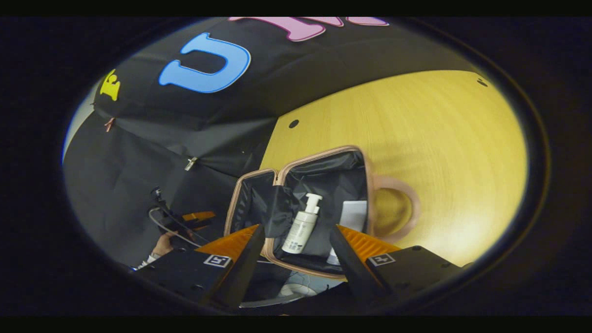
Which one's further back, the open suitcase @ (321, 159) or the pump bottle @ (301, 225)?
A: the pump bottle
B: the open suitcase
B: the open suitcase
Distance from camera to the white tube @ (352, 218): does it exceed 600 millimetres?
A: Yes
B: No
B: No
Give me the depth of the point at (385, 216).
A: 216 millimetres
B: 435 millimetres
A: 216 millimetres
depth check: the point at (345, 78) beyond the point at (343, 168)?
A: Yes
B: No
A: Yes
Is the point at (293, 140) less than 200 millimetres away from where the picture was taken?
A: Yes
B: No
B: No
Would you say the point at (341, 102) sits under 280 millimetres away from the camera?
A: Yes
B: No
B: No
